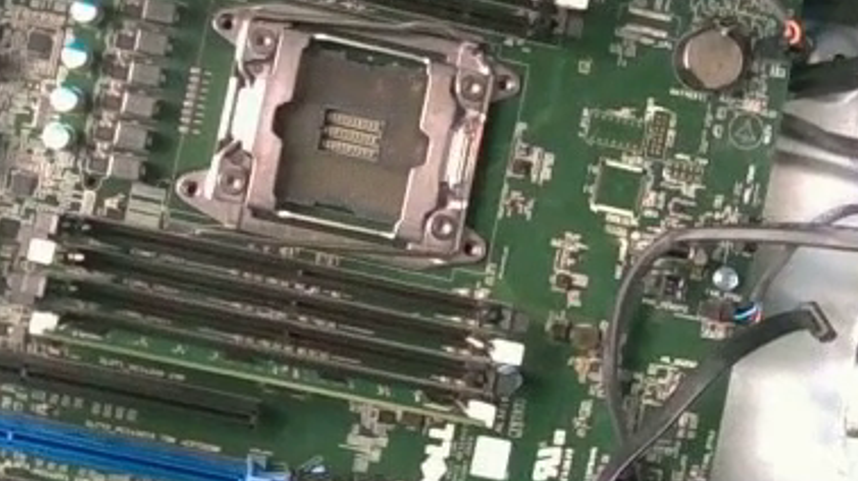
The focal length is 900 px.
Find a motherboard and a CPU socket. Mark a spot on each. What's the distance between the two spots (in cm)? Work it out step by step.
Motherboard: pixel (284, 146), depth ≈ 29.7 cm
CPU socket: pixel (350, 134), depth ≈ 29.9 cm
Difference in the image plane ≈ 2.2 cm
Depth difference = 29.9 - 29.7 = 0.2 cm
Straight-line distance = √(difference in the image plane² + depth difference²) = √(2.2² + 0.2²) = 2.2 cm
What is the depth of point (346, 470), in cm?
30.0
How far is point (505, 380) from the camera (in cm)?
28.7
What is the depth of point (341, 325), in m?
0.298
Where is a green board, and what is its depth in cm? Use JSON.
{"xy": [607, 150], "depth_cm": 30.5}
